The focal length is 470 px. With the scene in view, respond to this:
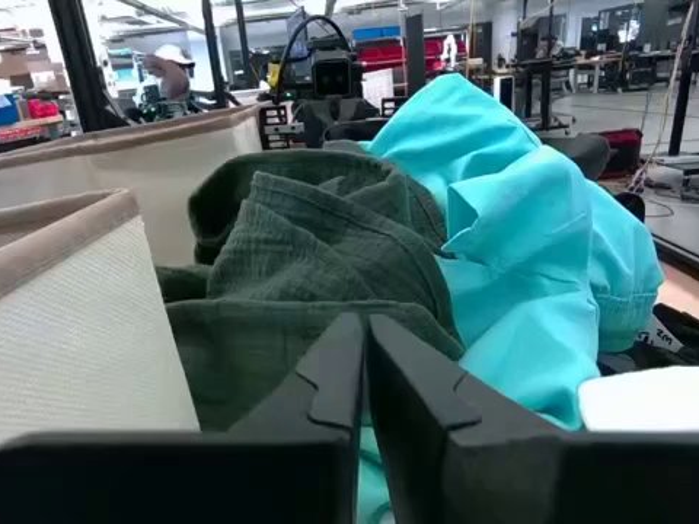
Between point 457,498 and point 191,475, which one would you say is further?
point 457,498

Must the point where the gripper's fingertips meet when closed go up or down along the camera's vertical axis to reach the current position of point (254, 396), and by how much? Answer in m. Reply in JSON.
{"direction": "down", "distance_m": 0.035}

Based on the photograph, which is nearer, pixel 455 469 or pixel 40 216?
pixel 455 469

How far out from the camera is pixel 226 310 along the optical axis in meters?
0.188

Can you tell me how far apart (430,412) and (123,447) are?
43mm

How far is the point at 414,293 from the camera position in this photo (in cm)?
19.9

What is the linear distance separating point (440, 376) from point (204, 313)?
0.135 metres

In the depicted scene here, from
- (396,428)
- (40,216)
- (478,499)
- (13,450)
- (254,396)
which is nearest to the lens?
(13,450)

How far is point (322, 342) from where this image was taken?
89mm

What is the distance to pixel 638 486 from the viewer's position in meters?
0.037

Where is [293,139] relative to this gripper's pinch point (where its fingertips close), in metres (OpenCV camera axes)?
(-0.072, -0.170, 0.471)

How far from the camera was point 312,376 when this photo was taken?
74 millimetres

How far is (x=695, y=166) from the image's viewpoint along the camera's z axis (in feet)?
11.723

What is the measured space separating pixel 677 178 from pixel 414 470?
4.438m

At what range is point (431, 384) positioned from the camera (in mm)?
73

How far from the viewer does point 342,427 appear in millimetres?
60

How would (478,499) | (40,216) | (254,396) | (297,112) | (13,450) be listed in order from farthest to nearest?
1. (297,112)
2. (254,396)
3. (40,216)
4. (478,499)
5. (13,450)

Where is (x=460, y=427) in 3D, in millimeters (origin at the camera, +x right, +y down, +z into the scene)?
(14, 21, 61)

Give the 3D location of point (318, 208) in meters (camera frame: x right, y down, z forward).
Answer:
(-0.014, -0.024, 0.212)

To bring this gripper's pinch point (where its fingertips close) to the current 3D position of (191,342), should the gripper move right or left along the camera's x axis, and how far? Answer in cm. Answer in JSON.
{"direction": "left", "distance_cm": 6.8}

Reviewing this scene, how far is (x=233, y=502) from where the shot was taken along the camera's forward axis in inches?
1.38

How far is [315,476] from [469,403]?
38 millimetres

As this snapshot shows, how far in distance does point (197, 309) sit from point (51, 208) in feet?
0.220

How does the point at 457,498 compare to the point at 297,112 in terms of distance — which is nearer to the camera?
the point at 457,498

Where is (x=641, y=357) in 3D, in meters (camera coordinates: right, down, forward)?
(0.193, 0.063, 0.328)

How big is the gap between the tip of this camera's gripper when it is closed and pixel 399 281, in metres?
0.091
